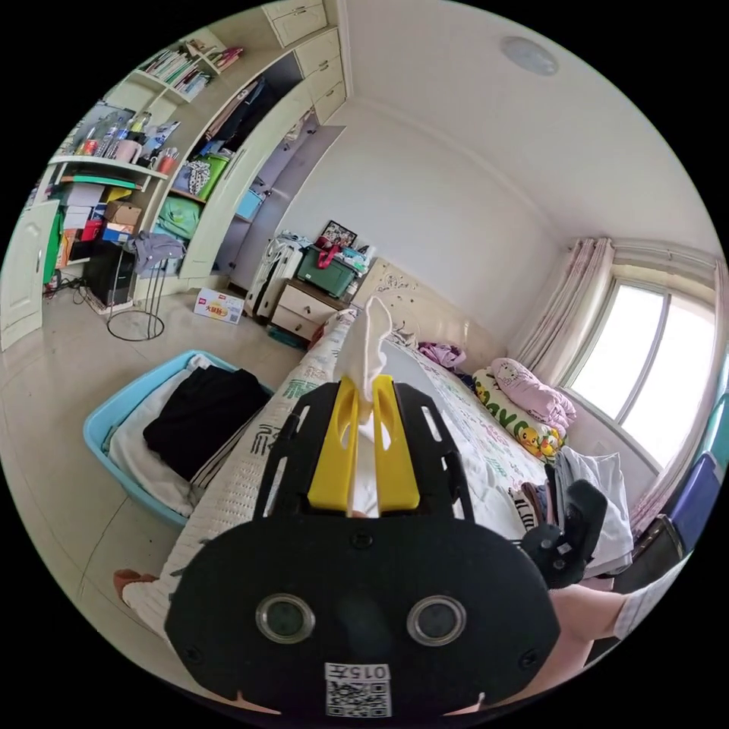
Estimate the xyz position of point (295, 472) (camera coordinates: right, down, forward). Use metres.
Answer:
(-0.025, 0.036, 0.068)

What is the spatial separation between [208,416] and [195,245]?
5.581 ft

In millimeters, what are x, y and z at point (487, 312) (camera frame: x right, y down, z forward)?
(1431, -685, 2235)

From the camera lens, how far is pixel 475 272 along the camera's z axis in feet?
6.776

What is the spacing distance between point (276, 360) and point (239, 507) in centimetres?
138.2

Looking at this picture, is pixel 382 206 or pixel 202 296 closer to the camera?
pixel 202 296

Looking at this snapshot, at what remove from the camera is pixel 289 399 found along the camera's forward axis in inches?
16.70

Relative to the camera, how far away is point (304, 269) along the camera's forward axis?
1737mm

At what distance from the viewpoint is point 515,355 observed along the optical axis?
216.9cm

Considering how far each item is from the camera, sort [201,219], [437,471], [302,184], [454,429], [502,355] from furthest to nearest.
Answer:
[502,355] > [302,184] > [201,219] > [454,429] > [437,471]

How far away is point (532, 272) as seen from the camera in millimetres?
2031

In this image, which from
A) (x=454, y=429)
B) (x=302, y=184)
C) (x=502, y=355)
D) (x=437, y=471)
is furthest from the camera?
(x=502, y=355)

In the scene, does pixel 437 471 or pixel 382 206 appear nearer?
pixel 437 471

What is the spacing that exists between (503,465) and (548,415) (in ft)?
2.694

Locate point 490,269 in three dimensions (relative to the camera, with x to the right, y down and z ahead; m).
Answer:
(1.425, -1.153, 2.049)

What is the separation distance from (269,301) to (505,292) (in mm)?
2570

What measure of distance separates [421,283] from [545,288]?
67.50 inches

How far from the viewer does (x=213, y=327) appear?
129.9cm

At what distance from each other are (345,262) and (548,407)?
6.318 feet

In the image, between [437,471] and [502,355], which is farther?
[502,355]

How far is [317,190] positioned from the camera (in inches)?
66.90

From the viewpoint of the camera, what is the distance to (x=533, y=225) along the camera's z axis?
181.2 cm

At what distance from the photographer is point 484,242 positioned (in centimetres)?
193.7
